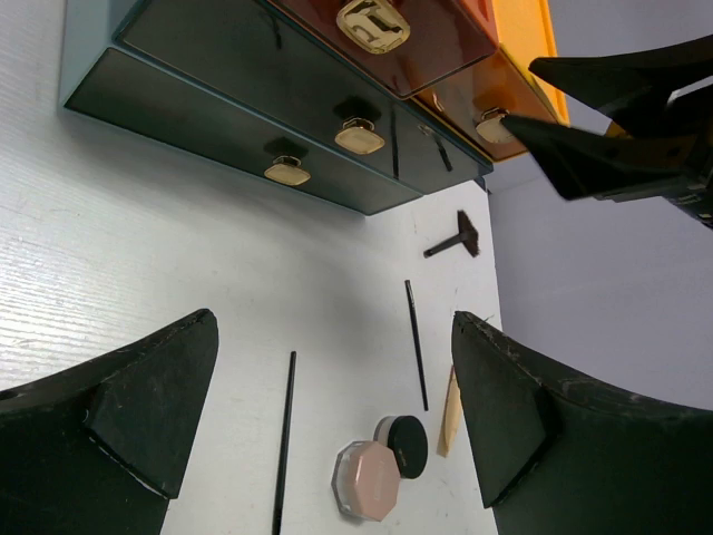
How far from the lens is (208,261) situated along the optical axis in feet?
1.136

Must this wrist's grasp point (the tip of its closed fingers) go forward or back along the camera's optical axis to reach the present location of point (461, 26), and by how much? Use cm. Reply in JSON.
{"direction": "forward", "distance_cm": 8.9}

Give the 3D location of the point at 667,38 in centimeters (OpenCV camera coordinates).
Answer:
(42.9, -31.3, 58.2)

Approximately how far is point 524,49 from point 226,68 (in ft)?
0.681

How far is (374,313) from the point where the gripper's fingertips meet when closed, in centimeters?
35.2

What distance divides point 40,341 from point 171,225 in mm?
118

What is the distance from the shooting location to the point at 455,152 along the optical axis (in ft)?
1.244

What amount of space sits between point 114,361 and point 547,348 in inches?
31.40

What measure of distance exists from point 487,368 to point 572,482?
42 millimetres

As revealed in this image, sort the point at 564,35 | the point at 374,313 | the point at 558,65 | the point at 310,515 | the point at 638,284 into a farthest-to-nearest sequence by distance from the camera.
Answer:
the point at 638,284 → the point at 564,35 → the point at 374,313 → the point at 310,515 → the point at 558,65

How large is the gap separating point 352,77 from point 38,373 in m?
0.255

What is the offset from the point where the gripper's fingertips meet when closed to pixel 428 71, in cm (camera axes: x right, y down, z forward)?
(5.6, -14.3, 12.5)

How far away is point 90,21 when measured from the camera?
0.837 ft

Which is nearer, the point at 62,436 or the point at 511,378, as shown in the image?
the point at 62,436

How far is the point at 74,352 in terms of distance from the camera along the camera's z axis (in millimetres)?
260

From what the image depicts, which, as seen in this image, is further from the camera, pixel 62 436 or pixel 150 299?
pixel 150 299

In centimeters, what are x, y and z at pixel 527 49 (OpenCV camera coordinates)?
(13.1, -16.2, 31.6)

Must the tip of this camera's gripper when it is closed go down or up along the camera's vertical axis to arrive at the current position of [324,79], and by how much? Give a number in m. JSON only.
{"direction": "up", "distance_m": 0.138}

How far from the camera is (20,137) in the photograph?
264 mm

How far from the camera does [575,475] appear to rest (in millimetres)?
68

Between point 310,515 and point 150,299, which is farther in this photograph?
point 310,515

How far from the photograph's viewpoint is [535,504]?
8.3cm

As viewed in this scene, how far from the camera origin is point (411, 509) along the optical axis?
46.7cm

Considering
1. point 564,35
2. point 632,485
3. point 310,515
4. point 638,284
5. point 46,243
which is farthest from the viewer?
point 638,284

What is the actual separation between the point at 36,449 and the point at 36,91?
0.297 metres

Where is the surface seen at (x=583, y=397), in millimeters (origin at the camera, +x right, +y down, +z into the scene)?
(40, 22, 75)

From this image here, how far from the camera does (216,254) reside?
0.353 metres
